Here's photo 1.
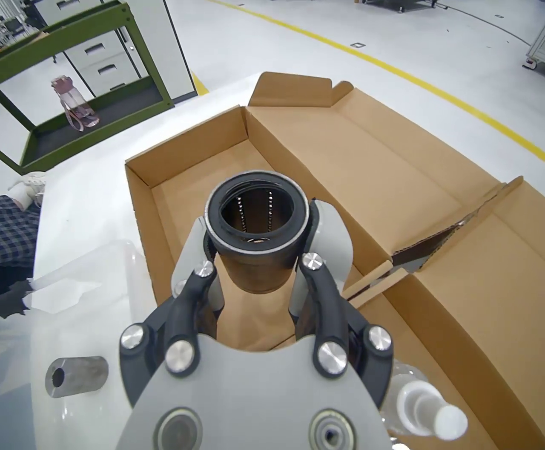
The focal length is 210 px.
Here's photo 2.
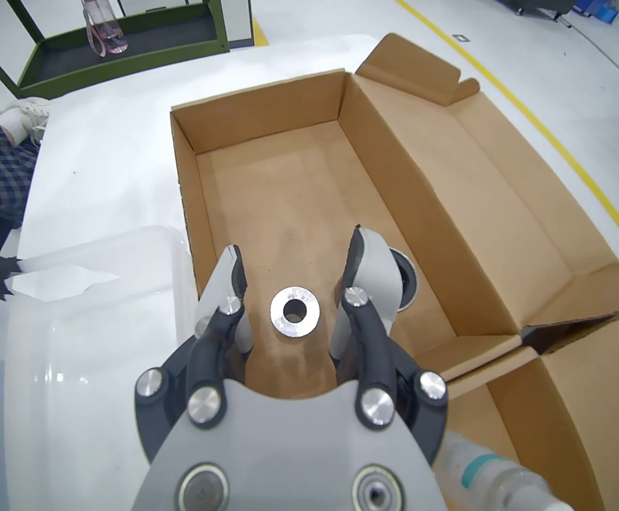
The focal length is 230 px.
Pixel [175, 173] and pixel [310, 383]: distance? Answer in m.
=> 0.29
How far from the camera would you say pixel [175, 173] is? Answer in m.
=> 0.30
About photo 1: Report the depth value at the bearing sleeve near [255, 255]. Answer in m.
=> 0.09
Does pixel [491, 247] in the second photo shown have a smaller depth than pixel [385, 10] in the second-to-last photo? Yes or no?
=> Yes.
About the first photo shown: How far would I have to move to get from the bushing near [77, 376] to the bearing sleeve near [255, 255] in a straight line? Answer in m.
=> 0.26
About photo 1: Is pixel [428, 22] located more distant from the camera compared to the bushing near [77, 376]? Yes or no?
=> Yes.
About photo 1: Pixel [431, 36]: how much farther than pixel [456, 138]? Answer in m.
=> 0.82
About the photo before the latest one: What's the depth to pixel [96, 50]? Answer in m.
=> 1.25
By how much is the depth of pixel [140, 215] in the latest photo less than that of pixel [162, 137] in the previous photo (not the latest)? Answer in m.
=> 0.17
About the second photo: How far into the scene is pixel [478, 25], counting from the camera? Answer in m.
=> 1.84
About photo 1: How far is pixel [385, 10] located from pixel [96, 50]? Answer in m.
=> 3.49
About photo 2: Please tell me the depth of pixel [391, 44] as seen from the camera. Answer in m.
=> 0.25
